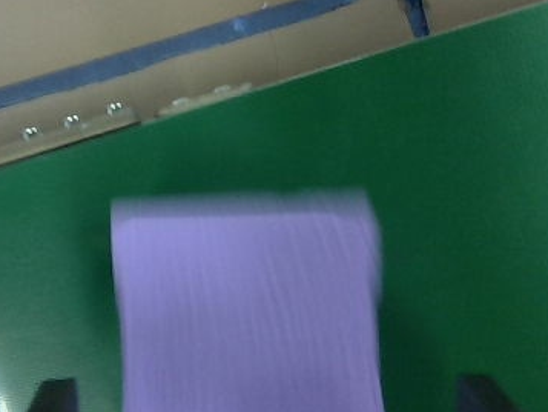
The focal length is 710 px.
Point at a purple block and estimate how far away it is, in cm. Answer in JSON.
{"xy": [249, 295], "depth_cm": 19.7}
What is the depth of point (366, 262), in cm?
19.9
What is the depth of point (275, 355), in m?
0.19
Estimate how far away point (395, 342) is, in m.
0.22
